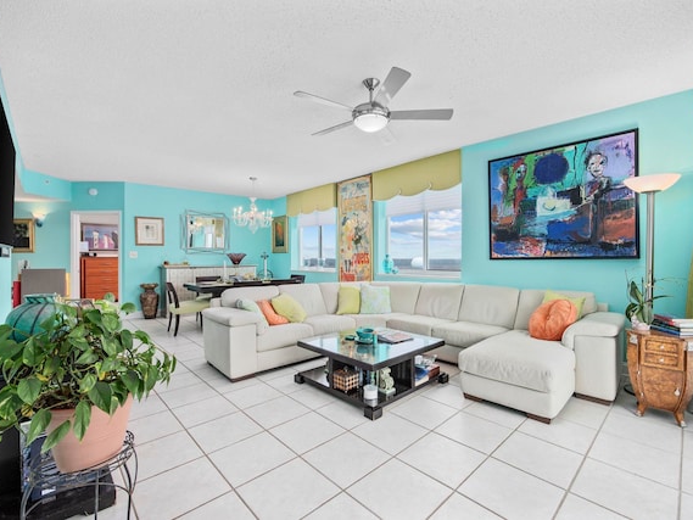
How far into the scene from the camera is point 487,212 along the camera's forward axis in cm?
414

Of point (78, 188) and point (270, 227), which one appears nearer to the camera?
point (78, 188)

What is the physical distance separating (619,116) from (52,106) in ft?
17.6

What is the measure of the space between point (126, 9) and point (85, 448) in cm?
224

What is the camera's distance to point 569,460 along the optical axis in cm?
187

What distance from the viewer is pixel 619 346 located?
2.66m

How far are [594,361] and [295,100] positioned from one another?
10.8 feet

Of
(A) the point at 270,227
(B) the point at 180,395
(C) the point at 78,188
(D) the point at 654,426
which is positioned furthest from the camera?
(A) the point at 270,227

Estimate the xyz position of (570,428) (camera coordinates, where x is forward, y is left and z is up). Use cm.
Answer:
(224, -152, -114)

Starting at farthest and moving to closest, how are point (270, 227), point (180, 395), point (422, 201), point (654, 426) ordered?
point (270, 227) → point (422, 201) → point (180, 395) → point (654, 426)

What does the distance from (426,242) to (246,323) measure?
3018 millimetres

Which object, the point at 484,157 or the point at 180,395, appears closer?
the point at 180,395

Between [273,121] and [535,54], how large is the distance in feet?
7.79

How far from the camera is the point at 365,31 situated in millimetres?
2075

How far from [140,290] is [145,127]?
386 cm

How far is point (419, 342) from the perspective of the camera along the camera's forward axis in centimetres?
298

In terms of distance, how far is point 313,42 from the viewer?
2192mm

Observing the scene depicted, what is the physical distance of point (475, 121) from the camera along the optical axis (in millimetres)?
3478

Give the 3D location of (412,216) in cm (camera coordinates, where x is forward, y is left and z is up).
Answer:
(530, -105, 69)

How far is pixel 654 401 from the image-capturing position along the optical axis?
233 centimetres

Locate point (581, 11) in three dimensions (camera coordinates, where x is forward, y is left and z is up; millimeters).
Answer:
(1916, -1364, 1439)

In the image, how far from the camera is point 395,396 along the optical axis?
2.59 meters

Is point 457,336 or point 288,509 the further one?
point 457,336
